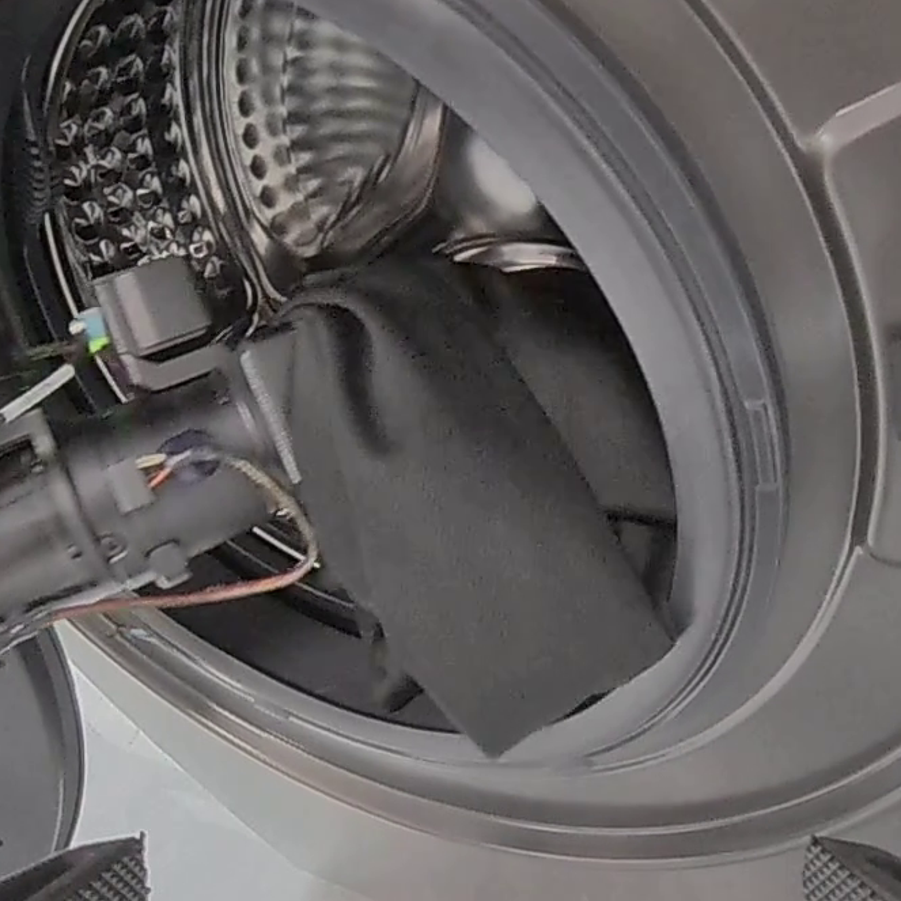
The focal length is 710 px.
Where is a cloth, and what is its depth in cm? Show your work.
Position in the image: (460, 517)
Endpoints: (320, 283), (570, 712)
Size in pixels = sqrt((570 - 320)^2 + (712 - 283)^2) = 497 px
Real size: about 12.6 cm
Distance = focal length * real size / size in pixels = 710 * 12.6 / 497 = 18.0 cm
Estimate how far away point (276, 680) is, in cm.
31.8
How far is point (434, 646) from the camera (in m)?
0.173
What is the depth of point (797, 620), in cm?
15.8
